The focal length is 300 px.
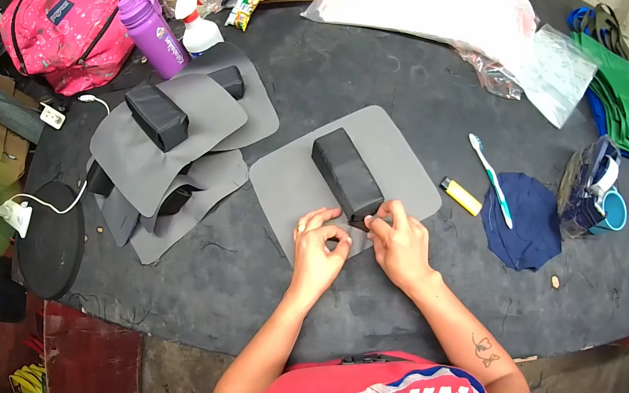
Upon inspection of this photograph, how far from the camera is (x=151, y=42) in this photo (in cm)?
48.4

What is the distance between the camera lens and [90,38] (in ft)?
1.61

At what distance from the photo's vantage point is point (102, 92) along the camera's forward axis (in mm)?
621

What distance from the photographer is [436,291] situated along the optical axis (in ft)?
1.18

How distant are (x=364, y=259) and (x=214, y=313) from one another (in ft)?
0.84

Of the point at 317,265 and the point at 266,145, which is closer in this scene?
the point at 317,265

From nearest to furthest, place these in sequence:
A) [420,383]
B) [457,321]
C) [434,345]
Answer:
[420,383], [457,321], [434,345]

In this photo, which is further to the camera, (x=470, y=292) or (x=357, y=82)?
(x=357, y=82)

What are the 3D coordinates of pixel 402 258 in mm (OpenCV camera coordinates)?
(114, 79, 366)

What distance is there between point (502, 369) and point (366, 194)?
31.5 cm

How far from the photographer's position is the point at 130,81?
63.0 cm

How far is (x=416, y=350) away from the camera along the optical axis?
0.39m

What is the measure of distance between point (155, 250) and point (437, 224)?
490 millimetres

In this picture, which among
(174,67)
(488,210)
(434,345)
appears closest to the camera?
(434,345)

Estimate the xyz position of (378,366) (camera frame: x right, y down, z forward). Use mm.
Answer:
(65, 169, 259)

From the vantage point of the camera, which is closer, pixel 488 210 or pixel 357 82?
pixel 488 210

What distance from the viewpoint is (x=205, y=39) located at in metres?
0.51

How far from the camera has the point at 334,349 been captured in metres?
0.41

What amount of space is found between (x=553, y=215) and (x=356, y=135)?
1.315 ft

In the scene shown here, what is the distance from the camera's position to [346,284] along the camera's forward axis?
1.445ft

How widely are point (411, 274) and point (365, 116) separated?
0.29 metres

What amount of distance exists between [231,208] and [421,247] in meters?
0.31

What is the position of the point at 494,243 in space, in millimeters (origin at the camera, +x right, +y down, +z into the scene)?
(302, 73, 430)
